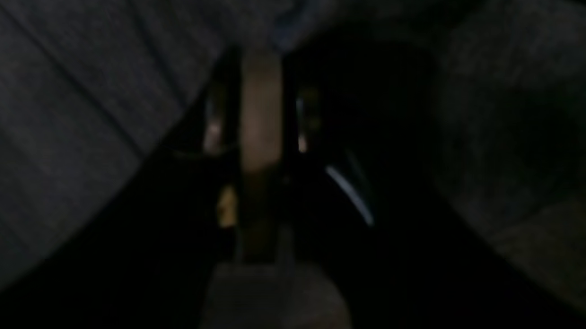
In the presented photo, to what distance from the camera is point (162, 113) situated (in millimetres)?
179

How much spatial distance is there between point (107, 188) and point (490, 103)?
0.16m

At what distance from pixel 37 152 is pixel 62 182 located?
18mm

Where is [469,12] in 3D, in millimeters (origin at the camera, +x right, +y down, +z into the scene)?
(44, -38, 122)

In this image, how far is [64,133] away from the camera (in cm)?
20.6

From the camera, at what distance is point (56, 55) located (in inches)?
7.34

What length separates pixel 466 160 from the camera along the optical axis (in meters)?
0.14

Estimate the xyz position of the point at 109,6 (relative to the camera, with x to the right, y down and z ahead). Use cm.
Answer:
(-6.4, -5.5, 16.5)

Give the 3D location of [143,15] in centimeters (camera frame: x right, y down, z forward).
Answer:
(-5.1, -5.0, 16.1)

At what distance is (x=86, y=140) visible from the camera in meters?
0.20

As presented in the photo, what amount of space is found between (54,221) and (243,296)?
10.6 centimetres

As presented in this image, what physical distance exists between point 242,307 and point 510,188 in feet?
0.39

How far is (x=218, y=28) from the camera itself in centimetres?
15.2

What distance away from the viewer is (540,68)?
0.12 m

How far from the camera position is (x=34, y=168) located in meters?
0.23

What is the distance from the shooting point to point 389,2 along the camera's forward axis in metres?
0.13

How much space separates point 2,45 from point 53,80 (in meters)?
0.03

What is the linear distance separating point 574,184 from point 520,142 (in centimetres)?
1.8
